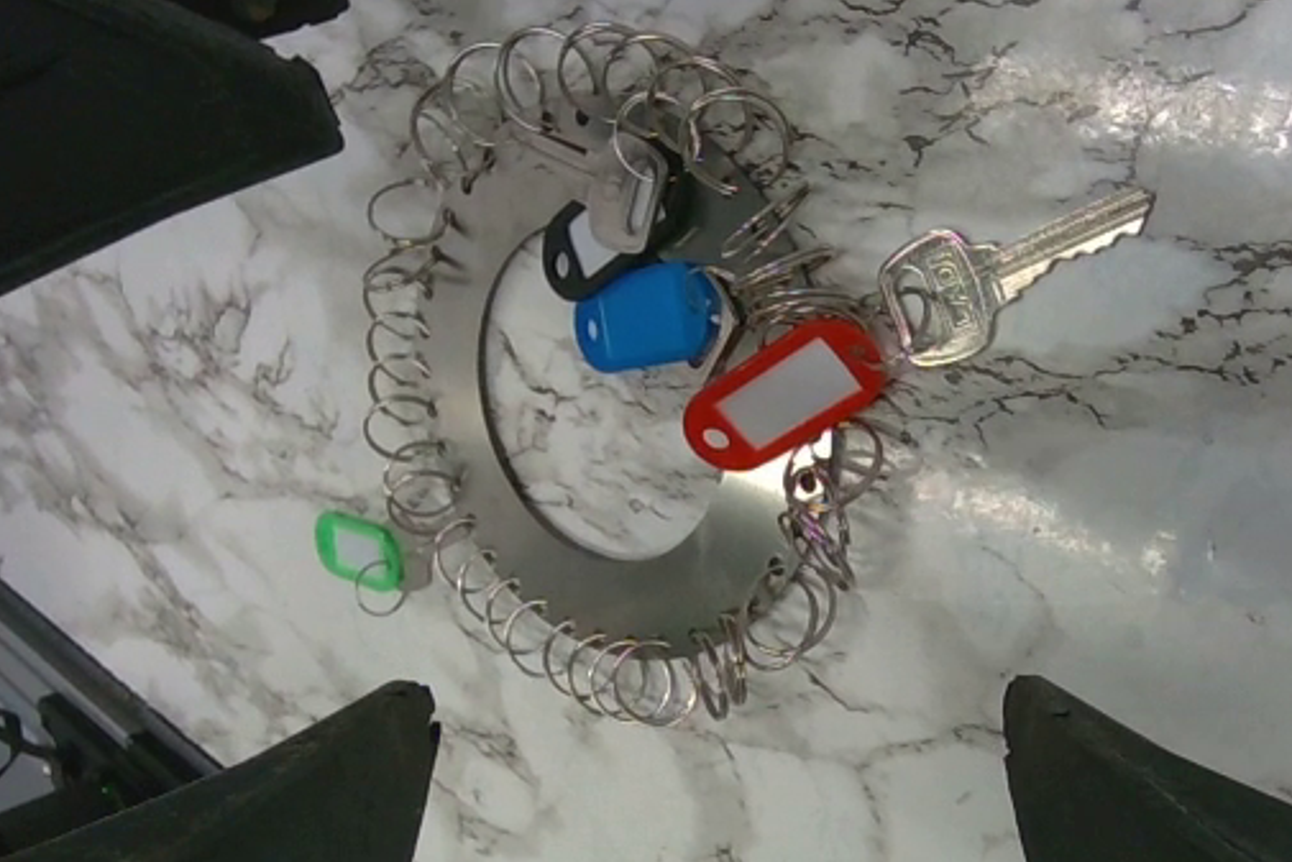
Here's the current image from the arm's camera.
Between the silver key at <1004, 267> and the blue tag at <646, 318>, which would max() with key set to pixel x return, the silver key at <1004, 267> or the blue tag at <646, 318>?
The silver key.
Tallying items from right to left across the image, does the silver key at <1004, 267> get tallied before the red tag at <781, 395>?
Yes.
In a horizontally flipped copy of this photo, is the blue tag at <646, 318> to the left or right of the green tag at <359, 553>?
Left.
